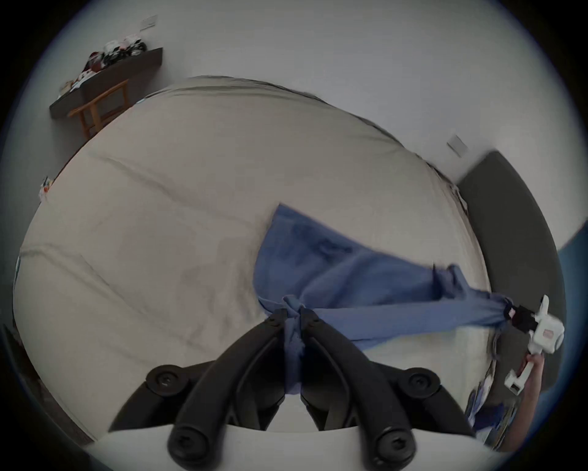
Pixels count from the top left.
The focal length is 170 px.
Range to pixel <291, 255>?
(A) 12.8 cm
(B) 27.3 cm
B

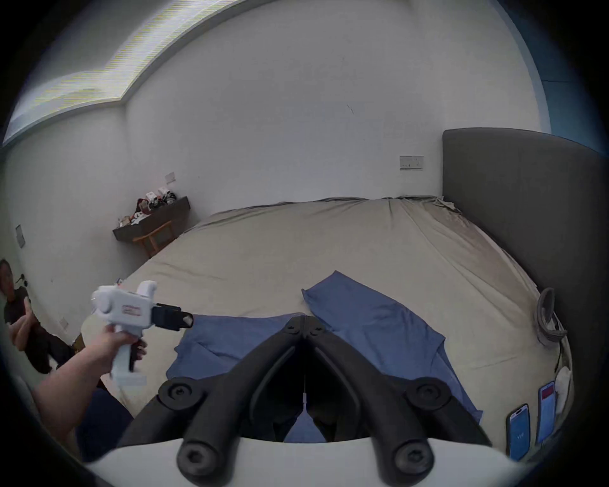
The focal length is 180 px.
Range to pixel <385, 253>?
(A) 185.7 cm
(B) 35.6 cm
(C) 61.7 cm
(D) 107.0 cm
C

